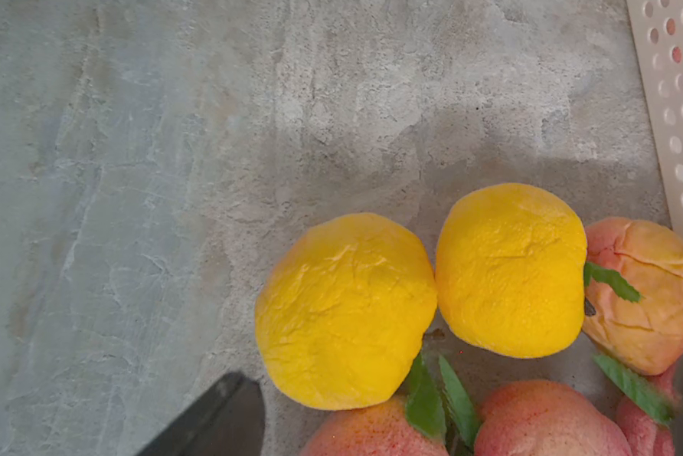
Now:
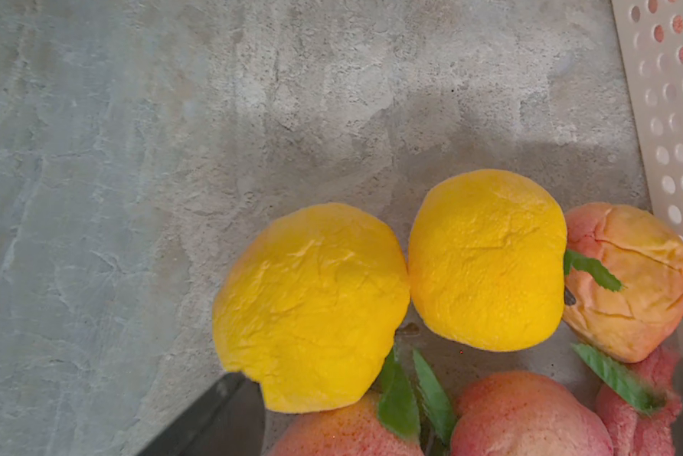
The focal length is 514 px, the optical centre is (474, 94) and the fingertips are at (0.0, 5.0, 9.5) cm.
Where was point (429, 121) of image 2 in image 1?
[455, 137]
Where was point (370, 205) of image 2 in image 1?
[399, 216]
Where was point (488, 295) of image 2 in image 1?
[512, 302]
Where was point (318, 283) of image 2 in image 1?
[353, 285]
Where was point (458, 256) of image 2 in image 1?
[482, 264]
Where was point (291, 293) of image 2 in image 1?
[328, 294]
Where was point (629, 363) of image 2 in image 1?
[649, 375]
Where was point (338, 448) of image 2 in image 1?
[369, 444]
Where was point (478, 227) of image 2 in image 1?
[501, 237]
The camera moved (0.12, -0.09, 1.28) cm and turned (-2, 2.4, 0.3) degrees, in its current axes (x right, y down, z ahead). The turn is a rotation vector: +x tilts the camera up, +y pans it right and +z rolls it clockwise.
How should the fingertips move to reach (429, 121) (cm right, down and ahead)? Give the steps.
In image 1: (455, 137)
Lens distortion: small
With the camera's turn undone = (455, 137) rotated by (2, -2.4, -0.3) degrees = (434, 119)
Parallax in x = 434 - 429 = 5 px, too small to triangulate
Depth ~ 25.9 cm
Right of the camera = (x - centre x) * depth / focal length = (429 - 474) * 25.9 / 514 = -2.3 cm
Down from the camera = (y - centre y) * depth / focal length = (121 - 94) * 25.9 / 514 = 1.4 cm
From the fingertips = (right, down, depth) - fingertips = (-2.3, 1.4, 25.9) - (0.0, 5.0, 9.5) = (-2.3, -3.6, 16.4) cm
Between the fingers? no
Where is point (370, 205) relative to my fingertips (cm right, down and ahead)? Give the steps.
In image 1: (399, 216)
Lens distortion: small
With the camera's turn undone = (399, 216) rotated by (2, -2.4, -0.3) degrees = (378, 198)
Parallax in x = 378 - 370 = 8 px, too small to triangulate
Depth ~ 24.5 cm
Right of the camera ~ -4.9 cm
Down from the camera ~ 5.0 cm
From the fingertips = (right, down, depth) - fingertips = (-4.9, 5.0, 24.5) - (0.0, 5.0, 9.5) = (-4.9, 0.0, 15.0) cm
Between the fingers? no
